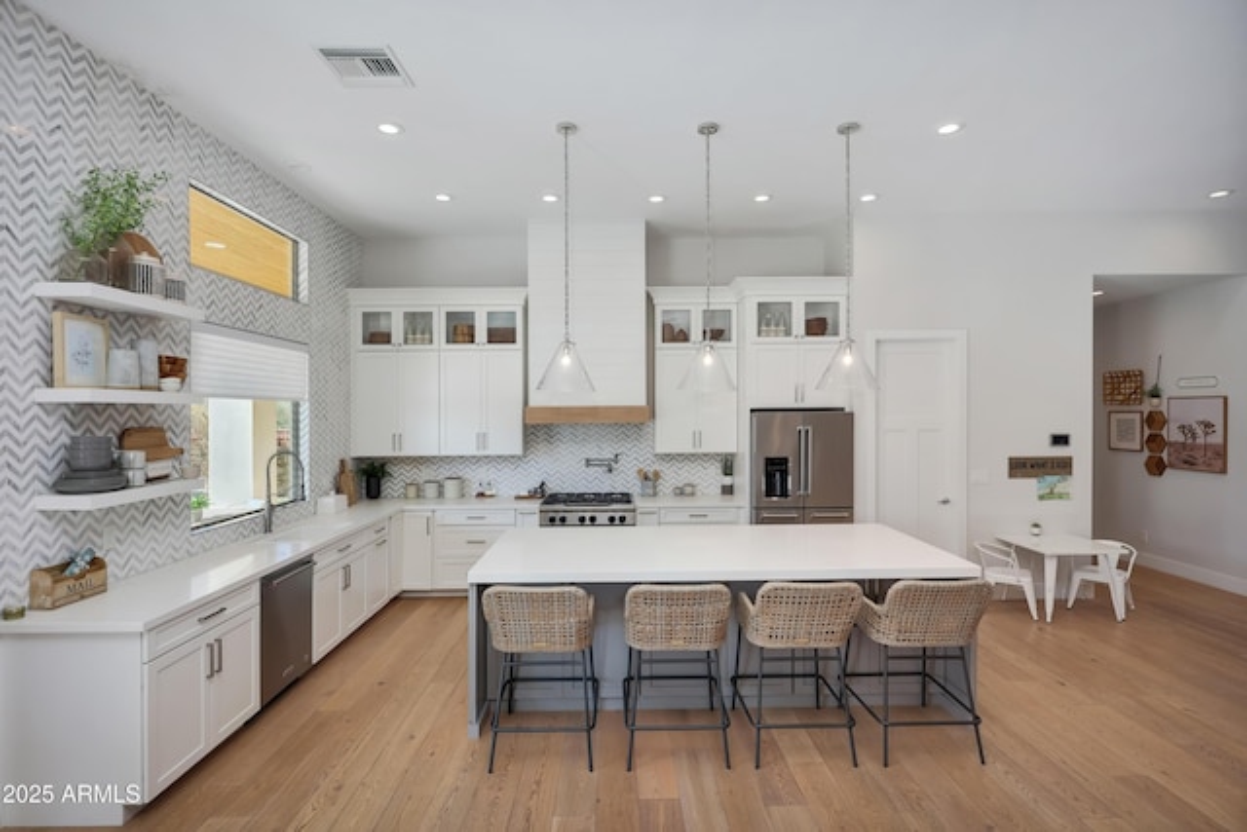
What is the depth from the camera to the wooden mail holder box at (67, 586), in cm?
237.3
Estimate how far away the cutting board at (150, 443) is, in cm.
278.3
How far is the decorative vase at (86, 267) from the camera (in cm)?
250.6
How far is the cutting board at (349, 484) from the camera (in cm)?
499.6
